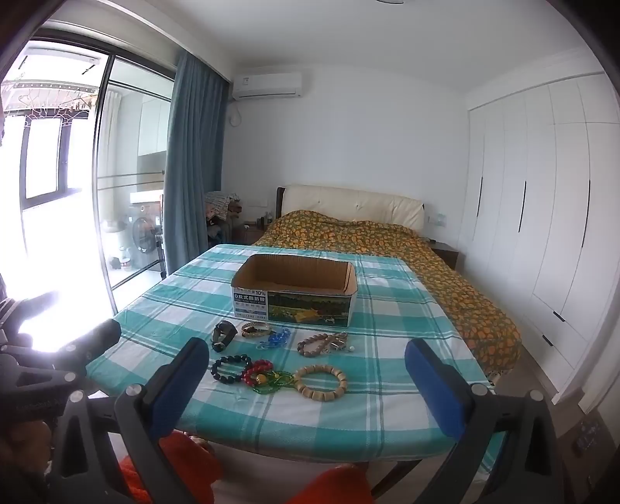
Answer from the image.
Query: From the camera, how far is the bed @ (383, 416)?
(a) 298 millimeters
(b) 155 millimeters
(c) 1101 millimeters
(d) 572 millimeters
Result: (a)
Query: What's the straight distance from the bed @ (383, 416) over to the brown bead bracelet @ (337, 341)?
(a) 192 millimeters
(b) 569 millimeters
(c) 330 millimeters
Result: (a)
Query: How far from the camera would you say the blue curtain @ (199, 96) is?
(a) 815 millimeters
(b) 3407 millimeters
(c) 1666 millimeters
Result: (c)
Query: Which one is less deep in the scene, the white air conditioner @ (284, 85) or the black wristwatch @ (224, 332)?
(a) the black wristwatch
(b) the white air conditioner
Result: (a)
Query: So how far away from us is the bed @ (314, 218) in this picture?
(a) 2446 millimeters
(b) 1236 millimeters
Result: (a)
